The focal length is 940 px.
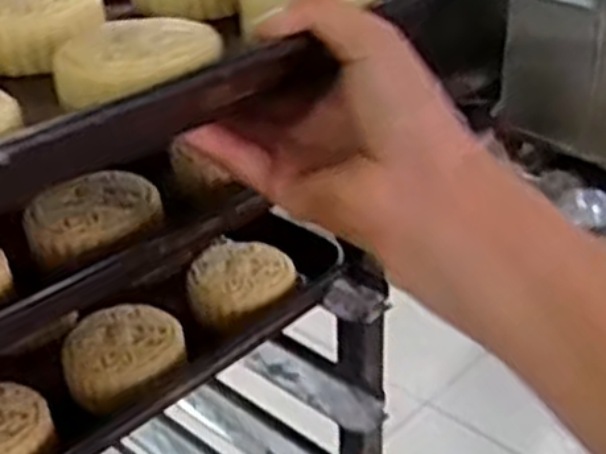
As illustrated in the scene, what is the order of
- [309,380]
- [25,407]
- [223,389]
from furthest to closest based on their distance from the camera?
[223,389]
[309,380]
[25,407]

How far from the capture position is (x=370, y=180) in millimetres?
370

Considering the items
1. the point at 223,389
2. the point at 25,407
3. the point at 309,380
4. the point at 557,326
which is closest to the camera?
the point at 557,326

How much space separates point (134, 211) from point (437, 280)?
0.586 ft

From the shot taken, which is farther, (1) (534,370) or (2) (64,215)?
(2) (64,215)

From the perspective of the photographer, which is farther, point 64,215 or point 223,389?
point 223,389

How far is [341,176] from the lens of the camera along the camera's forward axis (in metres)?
0.377

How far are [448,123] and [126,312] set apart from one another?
264 millimetres

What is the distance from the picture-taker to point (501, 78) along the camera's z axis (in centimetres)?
288.2

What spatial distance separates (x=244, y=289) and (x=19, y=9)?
0.709 ft

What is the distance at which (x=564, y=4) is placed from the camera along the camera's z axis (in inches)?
101.92

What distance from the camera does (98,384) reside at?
51.6 centimetres

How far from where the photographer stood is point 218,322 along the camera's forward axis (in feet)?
1.883

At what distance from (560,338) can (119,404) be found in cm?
26.3

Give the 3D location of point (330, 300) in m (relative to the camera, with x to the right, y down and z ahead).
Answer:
(0.018, 0.047, 0.609)

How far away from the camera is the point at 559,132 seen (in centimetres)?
286.9

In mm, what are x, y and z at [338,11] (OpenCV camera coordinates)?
(14, -87, 379)

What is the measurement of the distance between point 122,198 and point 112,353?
9.7cm

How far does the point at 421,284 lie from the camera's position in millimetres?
369

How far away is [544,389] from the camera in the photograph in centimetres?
35.8

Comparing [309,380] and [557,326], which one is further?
[309,380]

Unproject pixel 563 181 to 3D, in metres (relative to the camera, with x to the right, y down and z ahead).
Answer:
(0.791, -0.138, 2.820)

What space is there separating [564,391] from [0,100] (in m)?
0.235
